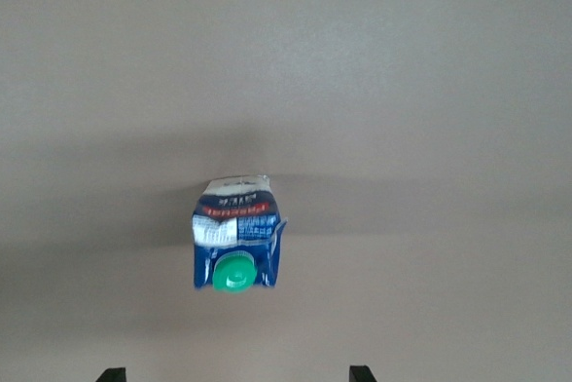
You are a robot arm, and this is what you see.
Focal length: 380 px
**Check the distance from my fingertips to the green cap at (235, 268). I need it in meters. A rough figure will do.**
~0.13 m

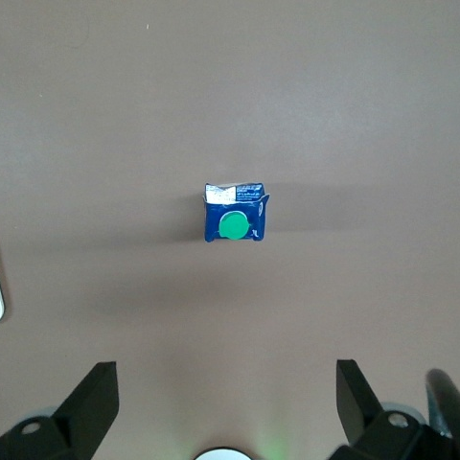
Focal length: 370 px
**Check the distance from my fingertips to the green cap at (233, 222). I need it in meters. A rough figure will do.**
~0.27 m

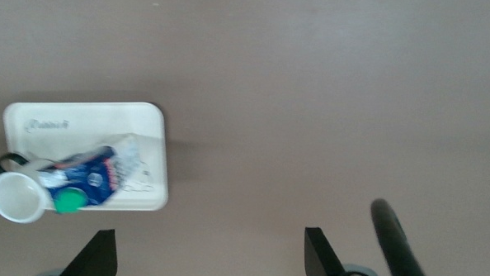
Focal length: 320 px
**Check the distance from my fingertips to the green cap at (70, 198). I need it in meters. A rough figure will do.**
~0.33 m

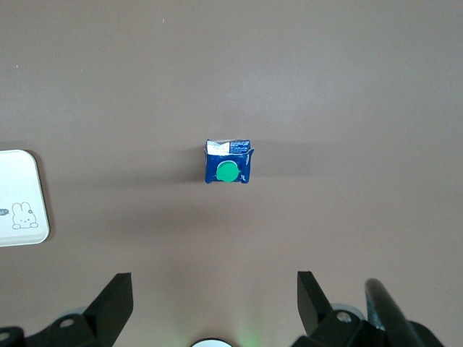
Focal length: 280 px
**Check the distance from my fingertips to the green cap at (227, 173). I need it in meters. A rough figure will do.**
~0.27 m

